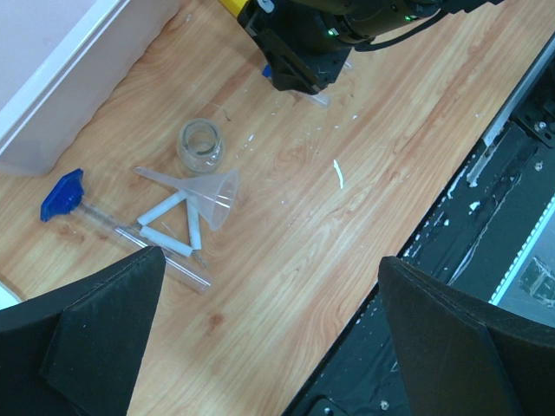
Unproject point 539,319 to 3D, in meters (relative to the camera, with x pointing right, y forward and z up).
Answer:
(0.317, 0.451, -0.135)

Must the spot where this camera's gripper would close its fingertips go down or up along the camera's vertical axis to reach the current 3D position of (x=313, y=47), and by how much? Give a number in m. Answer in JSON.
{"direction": "up", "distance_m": 0.153}

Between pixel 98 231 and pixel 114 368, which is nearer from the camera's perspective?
pixel 114 368

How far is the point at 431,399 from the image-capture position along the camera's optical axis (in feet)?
0.322

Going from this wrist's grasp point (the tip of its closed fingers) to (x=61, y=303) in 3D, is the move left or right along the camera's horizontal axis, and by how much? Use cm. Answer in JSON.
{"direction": "left", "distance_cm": 4.7}

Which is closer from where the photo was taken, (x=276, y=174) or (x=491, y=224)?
(x=276, y=174)

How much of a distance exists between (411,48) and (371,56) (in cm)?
5.6

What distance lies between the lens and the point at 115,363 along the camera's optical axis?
0.106 m

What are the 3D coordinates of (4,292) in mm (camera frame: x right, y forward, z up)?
(-253, 337, -78)

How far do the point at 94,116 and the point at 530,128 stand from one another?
20.42 inches

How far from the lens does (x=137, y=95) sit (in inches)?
15.48

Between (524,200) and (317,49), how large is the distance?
0.338 meters

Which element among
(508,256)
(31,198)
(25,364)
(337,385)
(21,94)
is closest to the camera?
(25,364)

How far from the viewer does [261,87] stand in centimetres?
42.1

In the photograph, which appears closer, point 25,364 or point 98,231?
point 25,364

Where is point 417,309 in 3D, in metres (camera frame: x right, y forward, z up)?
(0.040, 0.108, -0.030)

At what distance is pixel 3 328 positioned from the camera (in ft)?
0.218

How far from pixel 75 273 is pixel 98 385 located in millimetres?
306

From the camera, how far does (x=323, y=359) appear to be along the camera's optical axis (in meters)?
0.403

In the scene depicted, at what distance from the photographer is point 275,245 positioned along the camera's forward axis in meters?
0.403

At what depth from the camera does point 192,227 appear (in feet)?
1.246

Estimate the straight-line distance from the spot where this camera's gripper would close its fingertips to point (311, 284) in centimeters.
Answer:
26.7

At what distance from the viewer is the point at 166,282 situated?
376 millimetres

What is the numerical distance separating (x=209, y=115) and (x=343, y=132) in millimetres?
154

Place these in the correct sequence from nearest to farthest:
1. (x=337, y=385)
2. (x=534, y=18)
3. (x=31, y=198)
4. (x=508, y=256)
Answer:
(x=31, y=198)
(x=337, y=385)
(x=508, y=256)
(x=534, y=18)

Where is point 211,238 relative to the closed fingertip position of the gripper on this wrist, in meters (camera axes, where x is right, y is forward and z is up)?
(-0.066, 0.241, -0.012)

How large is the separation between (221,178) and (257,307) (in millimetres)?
141
